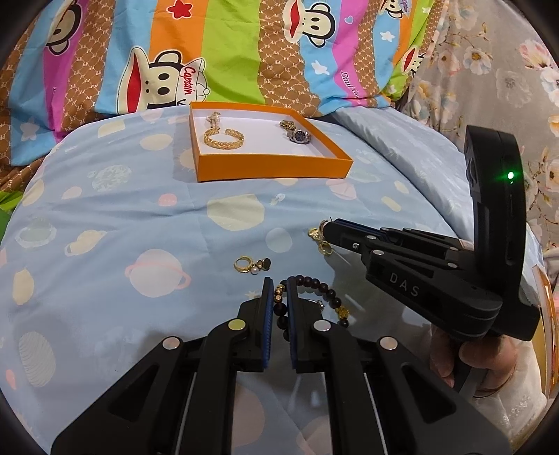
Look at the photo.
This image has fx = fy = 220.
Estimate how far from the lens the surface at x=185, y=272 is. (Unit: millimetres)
147 millimetres
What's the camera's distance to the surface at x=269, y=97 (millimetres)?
456 millimetres
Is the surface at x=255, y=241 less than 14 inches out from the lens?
yes
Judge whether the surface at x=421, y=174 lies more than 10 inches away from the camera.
yes
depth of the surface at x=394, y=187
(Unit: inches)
13.3 inches
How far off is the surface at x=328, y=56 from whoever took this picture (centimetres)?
52.4 centimetres
